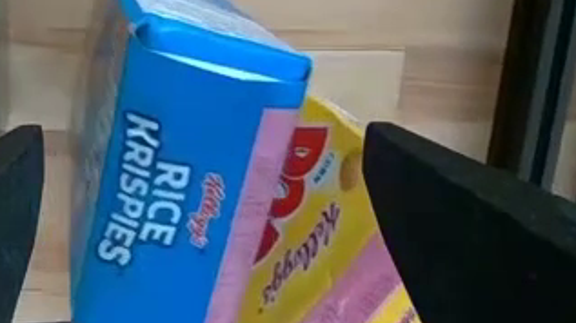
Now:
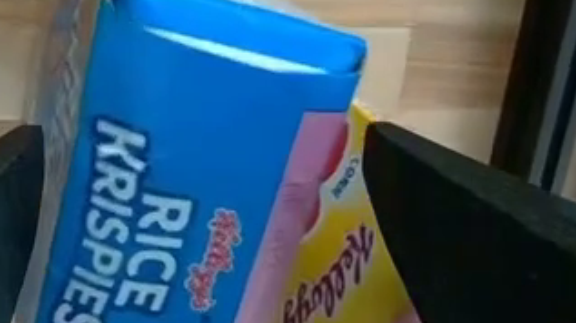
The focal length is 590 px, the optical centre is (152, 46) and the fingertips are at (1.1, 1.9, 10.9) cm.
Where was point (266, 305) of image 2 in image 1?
[246, 246]
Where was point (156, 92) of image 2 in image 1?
[165, 95]
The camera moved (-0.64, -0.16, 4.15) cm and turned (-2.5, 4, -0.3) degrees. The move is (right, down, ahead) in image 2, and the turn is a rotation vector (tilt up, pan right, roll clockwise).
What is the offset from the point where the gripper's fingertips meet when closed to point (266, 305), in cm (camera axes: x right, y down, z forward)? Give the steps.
Same point in image 1: (246, 246)
Lens distortion: small
Corrected for the turn = (246, 246) rotated by (2.5, -4, 0.3) degrees = (202, 217)
Disparity in y = 217 - 305 = -88 px
Pixels from centre = 217 - 46 = 171 px
Depth = (focal length * move down - pixels from centre * move ahead) / disparity = (590 * (-0.16) - 171 * 4.15) / (-88) = (-94.4 - 709.65) / (-88) = -804.05 / (-88) = 9.1 cm
Right of the camera = (x - centre x) * depth / focal length = (266 - 152) * 9.1 / 590 = 1.8 cm
Down from the camera = (y - centre y) * depth / focal length = (305 - 46) * 9.1 / 590 = 4.0 cm
Offset = (right, down, depth) - fingertips = (1.8, 4.0, 9.1) - (1.1, 1.9, 10.9) = (0.7, 2.1, -1.8) cm
Between the fingers? maybe
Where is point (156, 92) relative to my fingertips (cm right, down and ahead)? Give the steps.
Same point in image 1: (165, 95)
Lens distortion: small
Corrected for the turn = (165, 95) rotated by (2.5, -4, 0.3) degrees = (124, 69)
Disparity in x = 124 - 156 = -32 px
Pixels from centre = 124 - 152 = -28 px
Depth = (focal length * move right - pixels from centre * move ahead) / disparity = (590 * (-0.64) - (-28) * 4.15) / (-32) = (-377.6 - (-116.2)) / (-32) = -261.4 / (-32) = 8.2 cm
Right of the camera = (x - centre x) * depth / focal length = (156 - 152) * 8.2 / 590 = 0.1 cm
Down from the camera = (y - centre y) * depth / focal length = (92 - 46) * 8.2 / 590 = 0.6 cm
Offset = (right, down, depth) - fingertips = (0.1, 0.6, 8.2) - (1.1, 1.9, 10.9) = (-1.0, -1.3, -2.7) cm
Between the fingers? no
